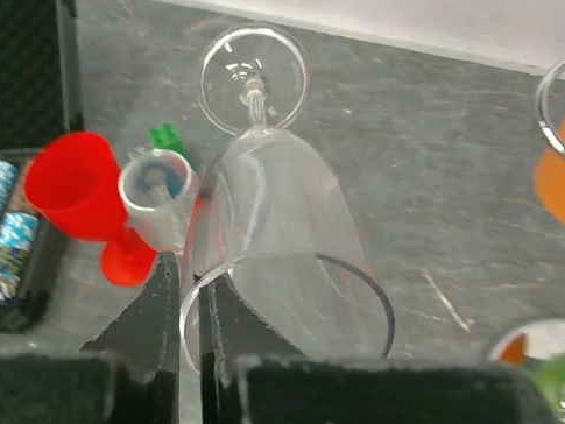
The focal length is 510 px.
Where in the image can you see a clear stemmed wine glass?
[277, 204]

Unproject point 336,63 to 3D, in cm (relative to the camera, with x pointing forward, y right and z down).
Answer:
(67.9, 6.7, -19.5)

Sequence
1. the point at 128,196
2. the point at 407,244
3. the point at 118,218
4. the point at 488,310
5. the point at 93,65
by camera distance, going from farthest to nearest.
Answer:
the point at 93,65 → the point at 407,244 → the point at 488,310 → the point at 118,218 → the point at 128,196

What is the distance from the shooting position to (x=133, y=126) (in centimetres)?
65.6

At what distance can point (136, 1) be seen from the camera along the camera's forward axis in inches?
31.46

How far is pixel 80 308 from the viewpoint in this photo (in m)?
0.525

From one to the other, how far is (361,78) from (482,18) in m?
0.151

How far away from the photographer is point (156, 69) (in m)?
0.710

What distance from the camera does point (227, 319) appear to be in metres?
0.093

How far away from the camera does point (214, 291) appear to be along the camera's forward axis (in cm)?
10.8

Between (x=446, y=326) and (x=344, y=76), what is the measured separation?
1.104 ft

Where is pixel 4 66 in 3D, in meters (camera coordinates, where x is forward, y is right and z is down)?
(0.572, -0.343, -0.180)

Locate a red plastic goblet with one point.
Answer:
[77, 186]

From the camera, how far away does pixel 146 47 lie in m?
0.737

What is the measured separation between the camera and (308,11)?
2.376 feet

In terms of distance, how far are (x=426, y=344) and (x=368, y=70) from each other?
352 millimetres

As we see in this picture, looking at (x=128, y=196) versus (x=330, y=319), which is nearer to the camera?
(x=330, y=319)

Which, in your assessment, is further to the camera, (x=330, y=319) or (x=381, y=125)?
(x=381, y=125)

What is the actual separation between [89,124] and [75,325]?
292 mm
